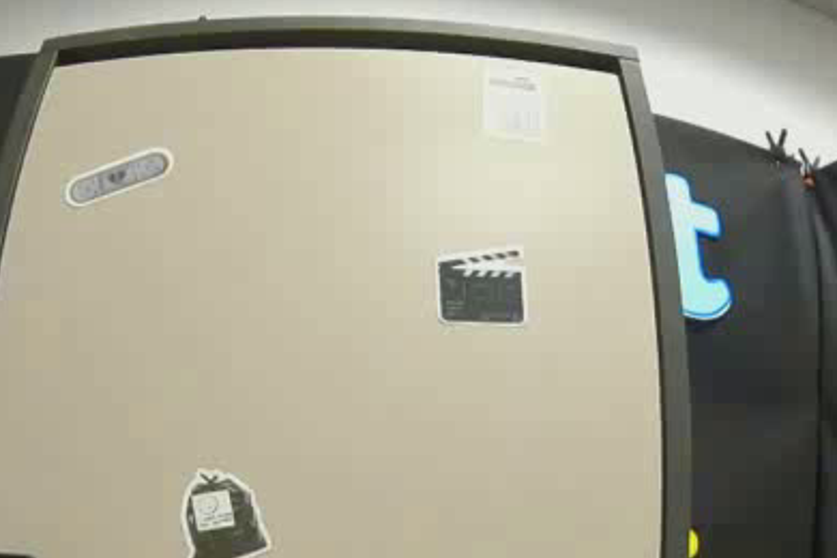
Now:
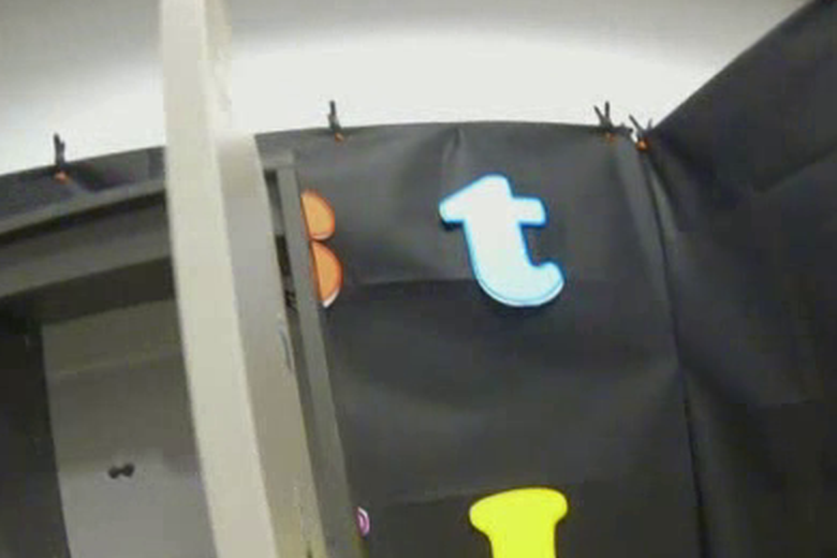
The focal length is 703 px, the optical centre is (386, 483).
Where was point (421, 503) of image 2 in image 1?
hidden
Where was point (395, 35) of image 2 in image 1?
[580, 19]
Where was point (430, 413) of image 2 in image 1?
hidden
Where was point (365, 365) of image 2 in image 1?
hidden
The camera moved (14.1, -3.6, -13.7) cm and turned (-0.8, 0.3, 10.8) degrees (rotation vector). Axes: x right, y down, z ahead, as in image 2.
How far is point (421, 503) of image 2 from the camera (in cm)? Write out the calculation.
Match in image 1: hidden, so can't triangulate
Depth by eye ≈ 99.6 cm
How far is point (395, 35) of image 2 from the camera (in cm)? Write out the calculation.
Match in image 1: (580, 19)
Lens distortion: too large to triangulate
Depth by eye ≈ 110.8 cm
